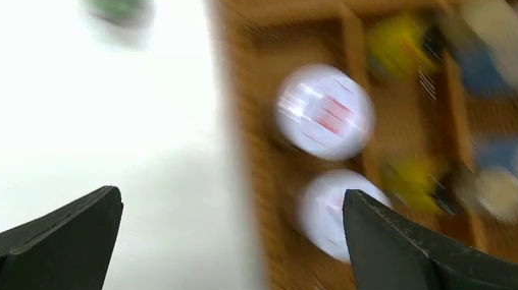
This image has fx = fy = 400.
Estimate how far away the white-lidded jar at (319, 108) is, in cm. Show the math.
Physical span ≈ 7.3 cm
Endpoints: (280, 89), (370, 134)
Apparent span = √((370 − 280)² + (134 − 89)²) = 101 px
Depth = focal length × physical span / apparent span = 400 × 7.3 / 101 = 28.9 cm
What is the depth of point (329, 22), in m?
0.350
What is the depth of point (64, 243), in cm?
10.6
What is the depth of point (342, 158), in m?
0.380
